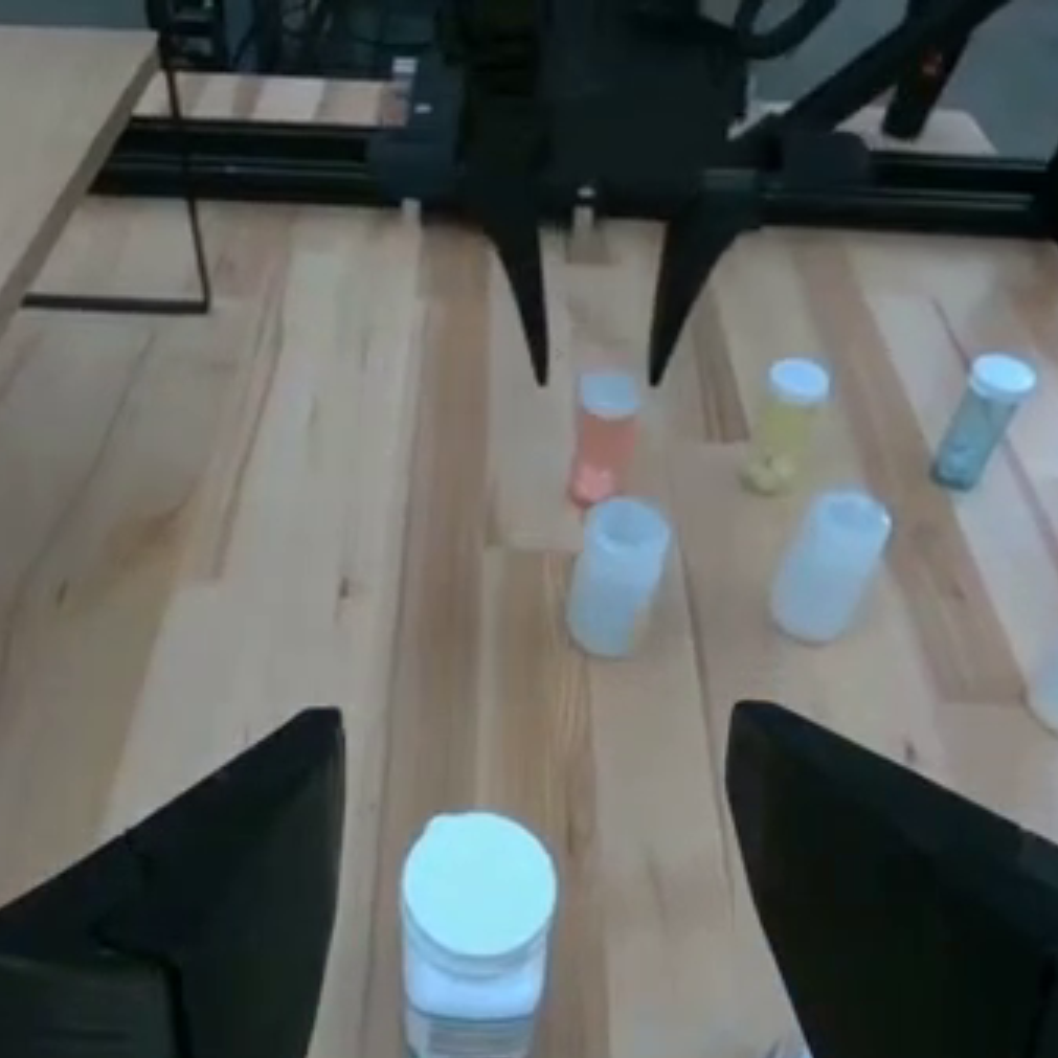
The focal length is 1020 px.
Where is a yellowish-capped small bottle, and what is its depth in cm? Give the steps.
Position in the image: (798, 381)
Opposite edges: (772, 491), (802, 359)
Span in pixels = sqrt((802 - 772)^2 + (491 - 359)^2) = 135 px
Actual span: about 6.4 cm
Distance from the camera = focal length * actual span / span in pixels = 1020 * 6.4 / 135 = 48.4 cm
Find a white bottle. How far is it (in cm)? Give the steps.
Position in the image: (478, 890)
Opposite edges: (403, 946), (544, 946)
Span in pixels = 544 - 403 = 141 px
Actual span: about 3.6 cm
Distance from the camera = focal length * actual span / span in pixels = 1020 * 3.6 / 141 = 26.0 cm
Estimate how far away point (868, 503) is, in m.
0.39
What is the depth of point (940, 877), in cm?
6.8
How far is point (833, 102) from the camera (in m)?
0.60
